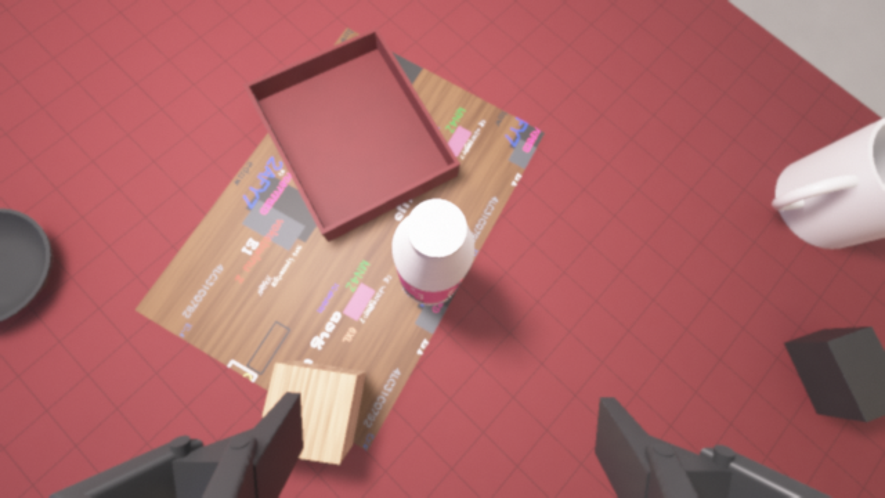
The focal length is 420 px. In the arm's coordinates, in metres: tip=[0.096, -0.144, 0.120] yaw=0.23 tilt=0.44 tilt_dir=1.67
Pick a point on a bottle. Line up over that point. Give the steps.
Bottle: at (434, 244)
Where the gripper would land: (430, 379)
Error right in the picture ≈ -0.004 m
Error up in the picture ≈ 0.075 m
Picture right, in the arm's axes = (cos(yaw), sin(yaw)) = (cos(0.23), sin(0.23)) = (0.974, 0.228)
Picture up, in the arm's axes = (-sin(yaw), cos(yaw)) = (-0.228, 0.974)
Move = error right · picture right + error up · picture up = -0.004 · (0.974, 0.228) + 0.075 · (-0.228, 0.974) = (-0.021, 0.072) m
Goal = tip + move = (0.096, -0.144) + (-0.021, 0.072) = (0.075, -0.072) m
Distance to move = √((-0.021)² + 0.072²) = 0.075 m
Lined up to begin with (within 0.02 m)? 0.075 ≥ 0.02, so no
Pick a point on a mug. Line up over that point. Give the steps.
Mug: at (842, 206)
Where the gripper would land: (430, 379)
Error right in the picture ≈ 0.322 m
Error up in the picture ≈ 0.139 m
Picture right, in the arm's axes = (cos(yaw), sin(yaw)) = (cos(0.23), sin(0.23)) = (0.974, 0.228)
Picture up, in the arm's axes = (-sin(yaw), cos(yaw)) = (-0.228, 0.974)
Move = error right · picture right + error up · picture up = 0.322 · (0.974, 0.228) + 0.139 · (-0.228, 0.974) = (0.282, 0.209) m
Goal = tip + move = (0.096, -0.144) + (0.282, 0.209) = (0.378, 0.065) m
Distance to move = √(0.282² + 0.209²) = 0.351 m
Lined up to begin with (within 0.02 m)? 0.351 ≥ 0.02, so no
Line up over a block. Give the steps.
Block: at (321, 406)
Where the gripper would land: (430, 379)
Error right in the picture ≈ -0.072 m
Error up in the picture ≈ -0.014 m
Picture right, in the arm's axes = (cos(yaw), sin(yaw)) = (cos(0.23), sin(0.23)) = (0.974, 0.228)
Picture up, in the arm's axes = (-sin(yaw), cos(yaw)) = (-0.228, 0.974)
Move = error right · picture right + error up · picture up = -0.072 · (0.974, 0.228) + (-0.014) · (-0.228, 0.974) = (-0.067, -0.030) m
Goal = tip + move = (0.096, -0.144) + (-0.067, -0.030) = (0.029, -0.174) m
Distance to move = √((-0.067)² + (-0.030)²) = 0.073 m
Lined up to begin with (within 0.02 m)? 0.073 ≥ 0.02, so no
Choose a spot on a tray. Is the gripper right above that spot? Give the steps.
Tray: at (351, 133)
Where the gripper would land: (430, 379)
Error right in the picture ≈ -0.075 m
Error up in the picture ≈ 0.210 m
Picture right, in the arm's axes = (cos(yaw), sin(yaw)) = (cos(0.23), sin(0.23)) = (0.974, 0.228)
Picture up, in the arm's axes = (-sin(yaw), cos(yaw)) = (-0.228, 0.974)
Move = error right · picture right + error up · picture up = -0.075 · (0.974, 0.228) + 0.210 · (-0.228, 0.974) = (-0.121, 0.187) m
Goal = tip + move = (0.096, -0.144) + (-0.121, 0.187) = (-0.025, 0.043) m
Distance to move = √((-0.121)² + 0.187²) = 0.223 m
Lined up (within 0.02 m)? 0.223 ≥ 0.02, so no
